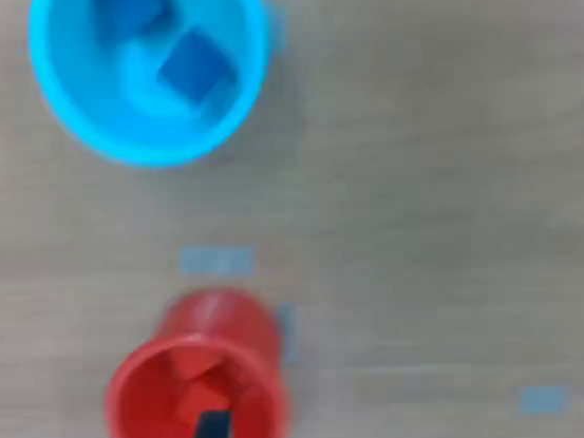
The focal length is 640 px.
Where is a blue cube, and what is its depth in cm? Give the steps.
Position in the image: (196, 65)
Endpoints: (173, 49), (216, 84)
Apparent size = √((216 − 173)² + (84 − 49)²) = 55 px
Real size ≈ 2.7 cm
Distance = focal length × real size ÷ apparent size = 640 × 2.7 ÷ 55 = 31.4 cm
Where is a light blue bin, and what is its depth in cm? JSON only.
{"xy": [102, 87], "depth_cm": 32.4}
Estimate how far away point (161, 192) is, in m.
0.37
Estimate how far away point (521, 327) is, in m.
0.39
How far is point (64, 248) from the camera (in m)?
0.39
